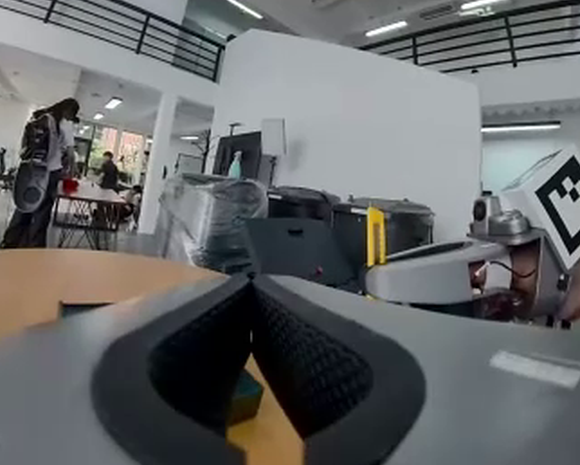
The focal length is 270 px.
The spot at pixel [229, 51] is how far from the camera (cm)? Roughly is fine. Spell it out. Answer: three hundred eighty-three centimetres
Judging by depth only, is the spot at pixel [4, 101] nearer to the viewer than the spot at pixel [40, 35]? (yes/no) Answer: no
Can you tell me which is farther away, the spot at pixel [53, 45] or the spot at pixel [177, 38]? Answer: the spot at pixel [177, 38]
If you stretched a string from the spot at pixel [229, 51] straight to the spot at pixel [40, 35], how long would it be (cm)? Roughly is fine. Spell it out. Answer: three hundred one centimetres
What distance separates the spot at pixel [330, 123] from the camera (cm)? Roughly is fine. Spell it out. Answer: two hundred fifty-nine centimetres
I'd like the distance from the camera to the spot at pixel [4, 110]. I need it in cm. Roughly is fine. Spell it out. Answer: three hundred ninety-one centimetres
